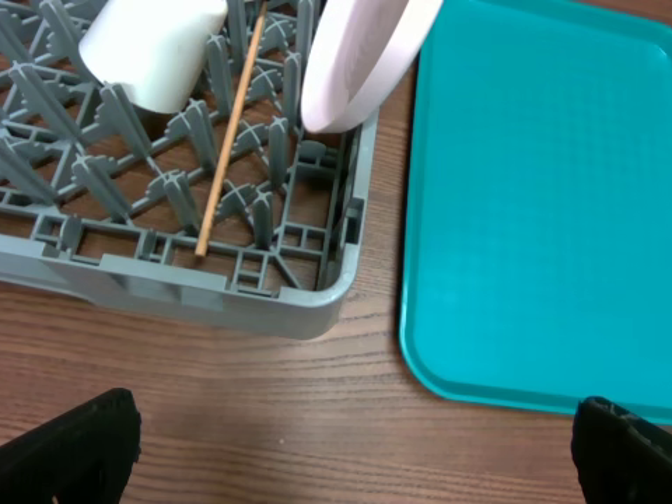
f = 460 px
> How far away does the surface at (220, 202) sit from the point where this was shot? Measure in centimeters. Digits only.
34
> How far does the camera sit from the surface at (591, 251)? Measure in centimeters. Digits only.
40
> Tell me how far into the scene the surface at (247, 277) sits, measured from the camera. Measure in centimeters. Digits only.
34
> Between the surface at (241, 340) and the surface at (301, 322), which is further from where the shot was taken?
surface at (241, 340)
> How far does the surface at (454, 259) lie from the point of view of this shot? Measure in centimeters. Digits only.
38
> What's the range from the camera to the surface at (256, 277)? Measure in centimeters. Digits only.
34
